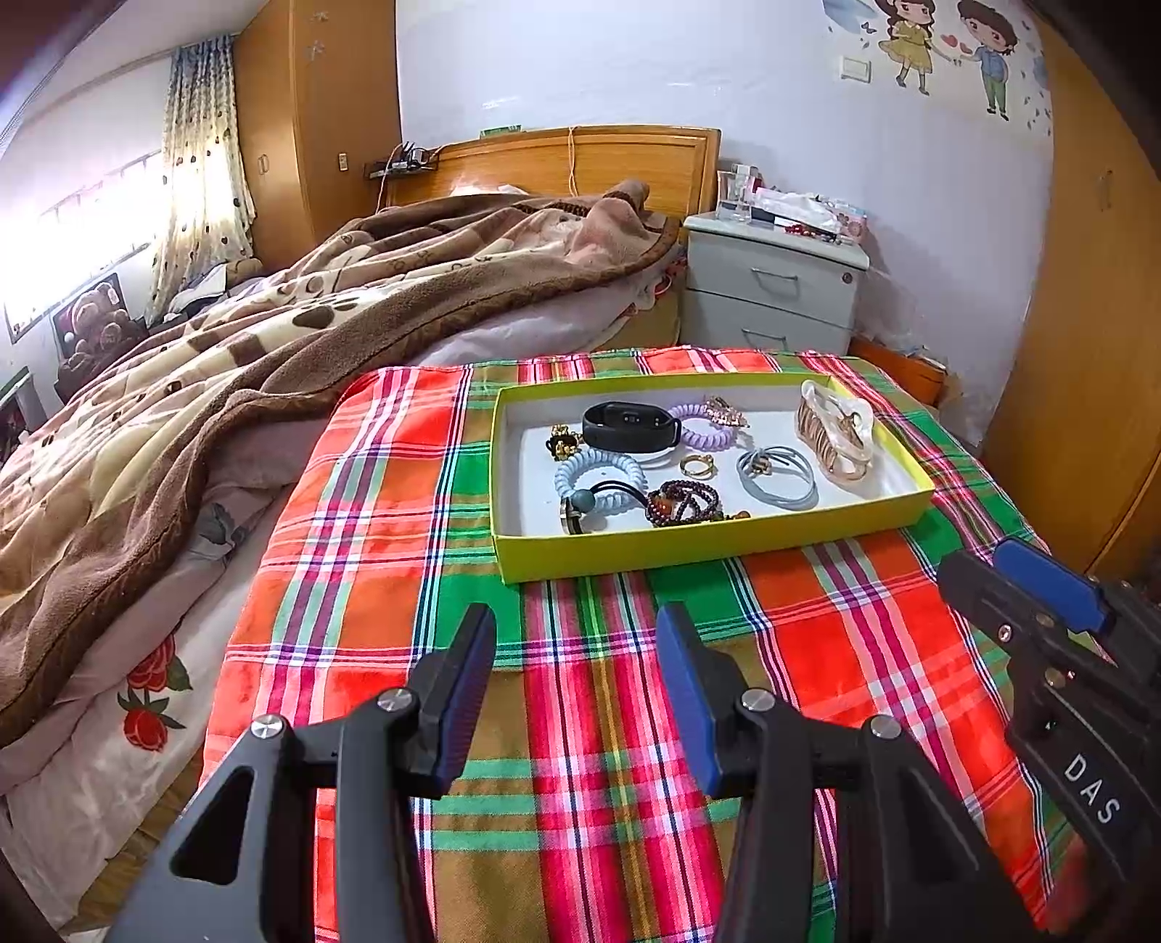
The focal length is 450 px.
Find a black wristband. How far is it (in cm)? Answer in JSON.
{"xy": [638, 437], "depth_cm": 27.6}
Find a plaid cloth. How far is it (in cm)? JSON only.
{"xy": [578, 826], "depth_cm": 13.7}
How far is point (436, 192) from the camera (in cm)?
146.3
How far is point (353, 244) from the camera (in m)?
1.046
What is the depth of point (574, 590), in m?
0.222
